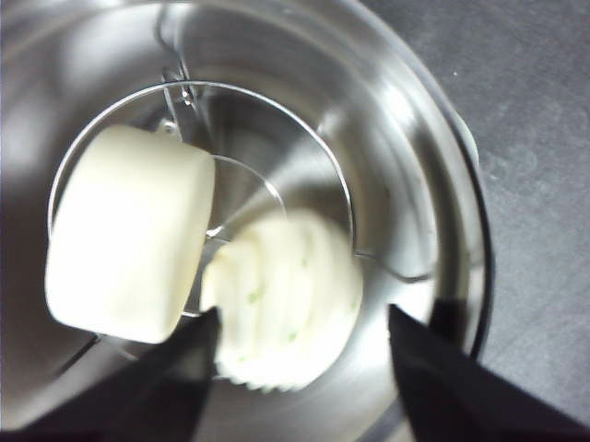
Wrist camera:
L/R offset to the smooth oblong bun at column 123, row 244: 1.9 inches to the left
the ridged bun at column 287, row 299 lateral displacement: 0.2 inches to the left
the smooth oblong bun at column 123, row 244 depth: 4.4 inches
